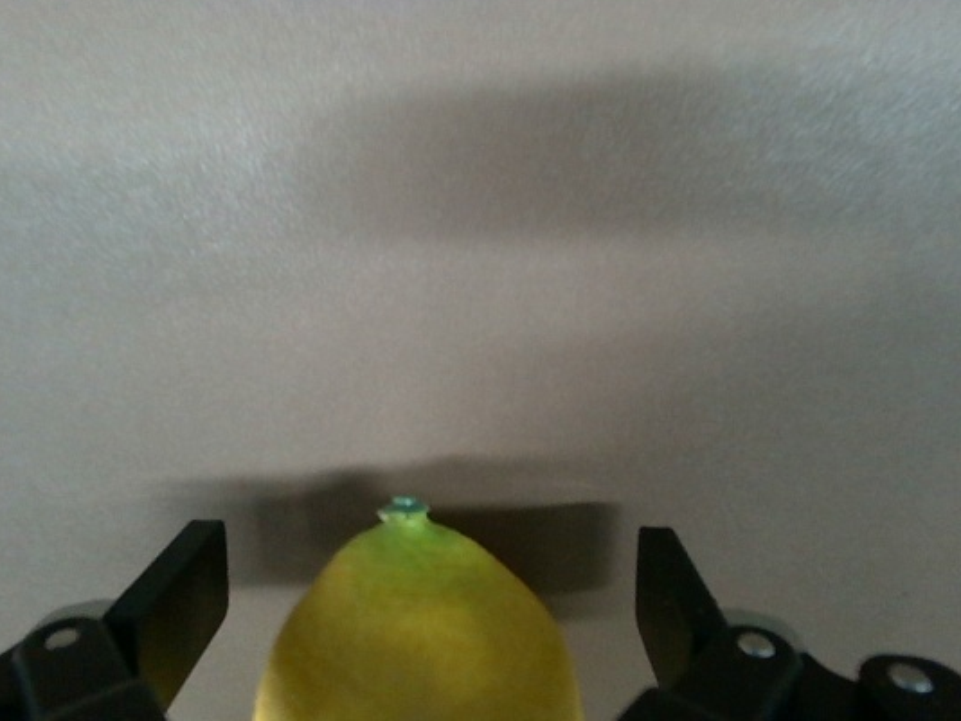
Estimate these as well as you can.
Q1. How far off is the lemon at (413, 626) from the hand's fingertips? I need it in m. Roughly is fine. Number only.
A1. 0.04

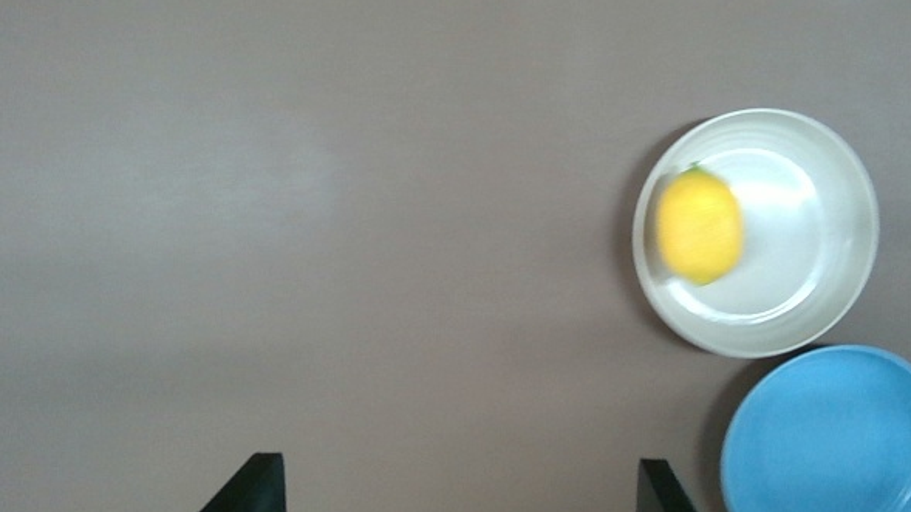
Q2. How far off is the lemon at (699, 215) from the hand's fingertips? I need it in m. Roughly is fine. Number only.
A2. 0.32

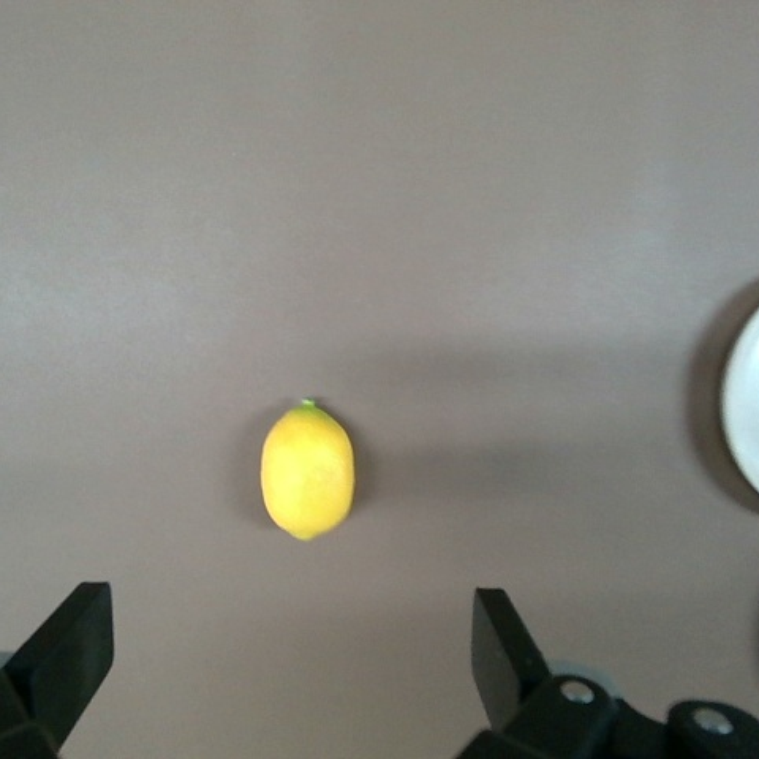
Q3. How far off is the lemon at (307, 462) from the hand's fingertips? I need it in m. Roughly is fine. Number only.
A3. 0.23

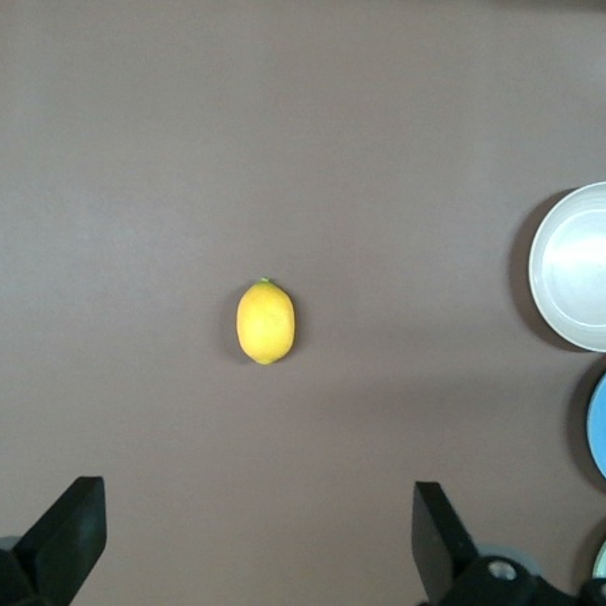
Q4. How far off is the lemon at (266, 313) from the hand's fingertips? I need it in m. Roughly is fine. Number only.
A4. 0.39

